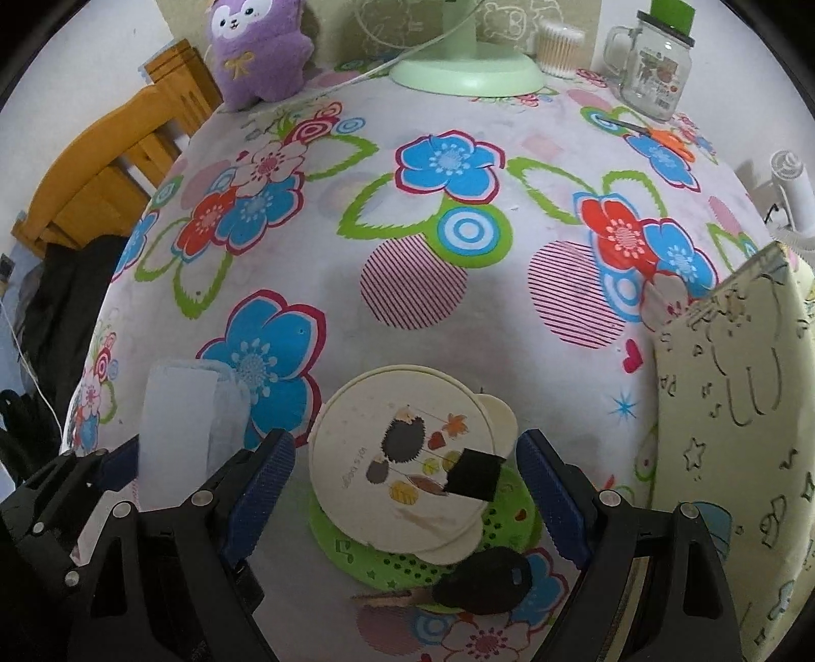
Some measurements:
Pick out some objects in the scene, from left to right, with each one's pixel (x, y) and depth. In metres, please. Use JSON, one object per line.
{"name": "black square piece", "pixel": [476, 474], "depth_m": 0.108}
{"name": "green round trivet", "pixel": [509, 521], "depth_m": 0.109}

